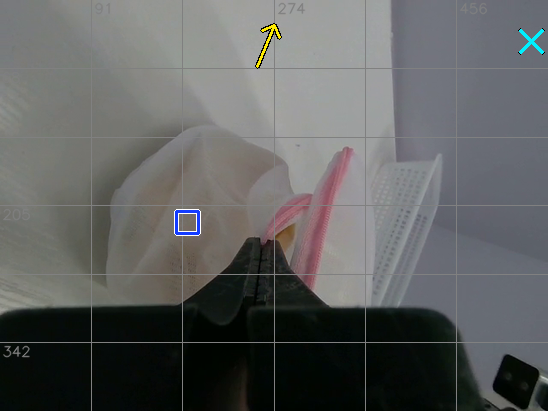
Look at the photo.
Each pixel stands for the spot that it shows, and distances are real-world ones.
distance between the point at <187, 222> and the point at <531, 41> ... 519 mm.
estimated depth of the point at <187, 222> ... 221 mm.
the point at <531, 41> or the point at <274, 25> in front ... The point at <274, 25>.
